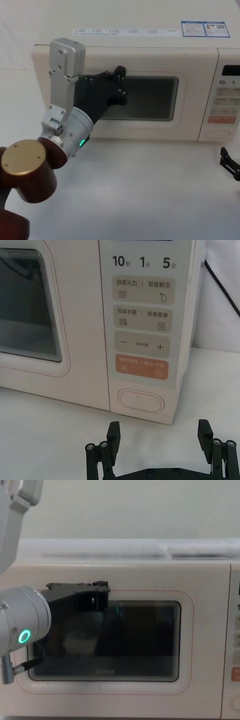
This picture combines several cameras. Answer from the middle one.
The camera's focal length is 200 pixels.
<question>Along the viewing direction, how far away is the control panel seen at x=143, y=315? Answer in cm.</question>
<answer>18.5 cm</answer>
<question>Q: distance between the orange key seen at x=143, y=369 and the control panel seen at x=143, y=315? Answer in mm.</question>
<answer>58 mm</answer>
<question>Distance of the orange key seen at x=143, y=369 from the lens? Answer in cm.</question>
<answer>21.1 cm</answer>
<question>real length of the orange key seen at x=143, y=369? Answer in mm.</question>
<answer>58 mm</answer>
